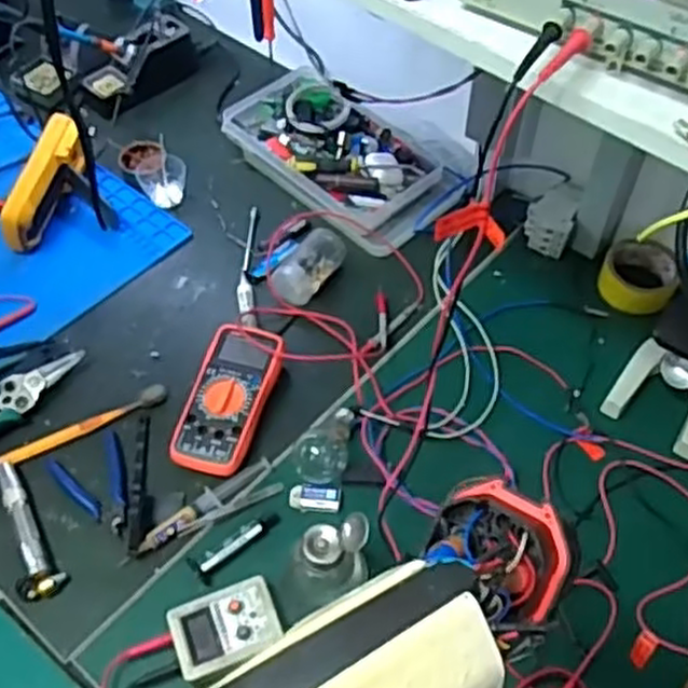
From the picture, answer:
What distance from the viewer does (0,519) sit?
0.831m

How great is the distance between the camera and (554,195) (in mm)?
1057

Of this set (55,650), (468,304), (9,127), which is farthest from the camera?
(9,127)

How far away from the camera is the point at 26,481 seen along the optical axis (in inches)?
34.11

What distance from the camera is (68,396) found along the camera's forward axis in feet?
3.071

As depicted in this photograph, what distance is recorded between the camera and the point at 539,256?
1.094m

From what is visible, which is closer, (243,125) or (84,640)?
(84,640)

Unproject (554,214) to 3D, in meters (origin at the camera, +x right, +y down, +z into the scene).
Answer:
(0.274, -0.169, 1.058)

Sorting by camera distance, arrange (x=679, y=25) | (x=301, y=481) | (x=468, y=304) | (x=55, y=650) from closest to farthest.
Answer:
(x=679, y=25) < (x=55, y=650) < (x=301, y=481) < (x=468, y=304)

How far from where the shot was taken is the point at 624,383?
92.8 cm

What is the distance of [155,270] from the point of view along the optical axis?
3.526 ft

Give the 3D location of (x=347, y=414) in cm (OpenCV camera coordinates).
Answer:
(0.4, 7.8, 90.3)

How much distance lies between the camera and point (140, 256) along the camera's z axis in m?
1.088

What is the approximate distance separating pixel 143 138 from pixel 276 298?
375 mm

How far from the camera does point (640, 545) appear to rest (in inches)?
32.70

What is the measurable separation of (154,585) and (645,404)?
1.861ft

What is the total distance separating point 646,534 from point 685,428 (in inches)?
5.52

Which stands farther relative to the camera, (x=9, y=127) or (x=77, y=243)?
(x=9, y=127)

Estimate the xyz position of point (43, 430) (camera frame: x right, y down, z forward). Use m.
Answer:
(-0.333, 0.096, 0.910)

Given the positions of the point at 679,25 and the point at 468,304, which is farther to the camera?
the point at 468,304

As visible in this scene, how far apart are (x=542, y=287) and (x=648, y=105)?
56.2 cm

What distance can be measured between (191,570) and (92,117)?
0.743 metres

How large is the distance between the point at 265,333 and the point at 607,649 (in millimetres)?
482
